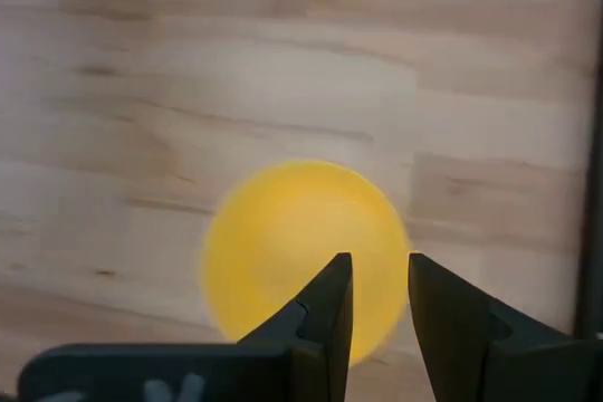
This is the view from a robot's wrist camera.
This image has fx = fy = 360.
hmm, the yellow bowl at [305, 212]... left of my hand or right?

left

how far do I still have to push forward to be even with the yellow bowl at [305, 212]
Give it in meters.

about 0.138 meters

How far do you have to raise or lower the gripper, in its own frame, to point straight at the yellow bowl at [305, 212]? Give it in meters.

down: 0.040 meters

